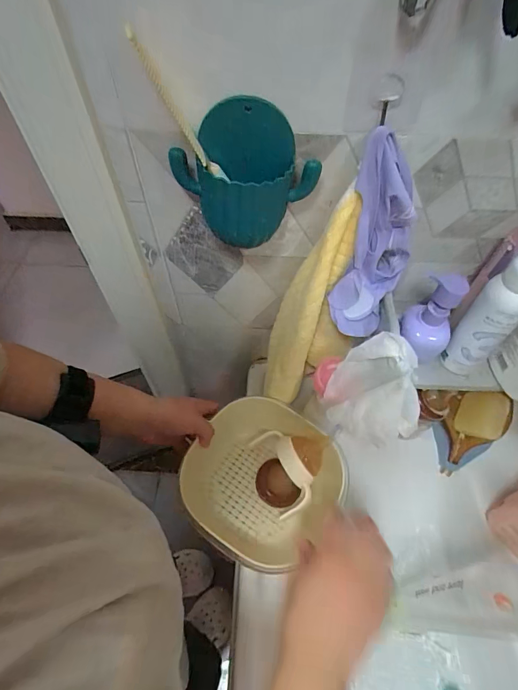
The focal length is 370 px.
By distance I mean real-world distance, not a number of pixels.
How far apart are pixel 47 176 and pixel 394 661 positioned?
790 millimetres

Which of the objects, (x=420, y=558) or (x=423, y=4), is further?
(x=420, y=558)

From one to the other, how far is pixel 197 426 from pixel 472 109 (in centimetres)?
43.9

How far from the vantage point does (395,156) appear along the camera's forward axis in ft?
1.08

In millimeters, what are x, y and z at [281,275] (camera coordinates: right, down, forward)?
(30, -93, 496)

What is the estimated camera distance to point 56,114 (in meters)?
0.34

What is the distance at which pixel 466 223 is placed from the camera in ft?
1.35

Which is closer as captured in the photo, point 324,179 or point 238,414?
point 324,179

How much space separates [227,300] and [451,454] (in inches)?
16.71

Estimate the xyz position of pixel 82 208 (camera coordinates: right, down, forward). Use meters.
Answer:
(-0.198, -0.153, 0.416)

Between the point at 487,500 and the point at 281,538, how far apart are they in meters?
0.33

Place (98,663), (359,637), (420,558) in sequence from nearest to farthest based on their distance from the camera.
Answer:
(98,663) → (359,637) → (420,558)

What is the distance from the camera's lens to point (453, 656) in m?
0.52

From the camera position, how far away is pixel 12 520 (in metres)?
0.21

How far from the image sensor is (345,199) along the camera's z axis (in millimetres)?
368

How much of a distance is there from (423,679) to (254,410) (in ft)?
1.48

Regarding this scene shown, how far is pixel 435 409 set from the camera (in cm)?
53.0

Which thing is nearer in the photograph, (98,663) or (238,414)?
(98,663)

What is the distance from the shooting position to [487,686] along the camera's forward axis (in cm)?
48.8

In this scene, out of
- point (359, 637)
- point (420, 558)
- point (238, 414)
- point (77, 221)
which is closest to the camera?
point (359, 637)

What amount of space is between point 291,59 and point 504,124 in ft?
0.67

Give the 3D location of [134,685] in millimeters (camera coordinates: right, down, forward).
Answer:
(-72, 197, 214)

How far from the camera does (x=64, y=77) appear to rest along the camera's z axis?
31.0 cm
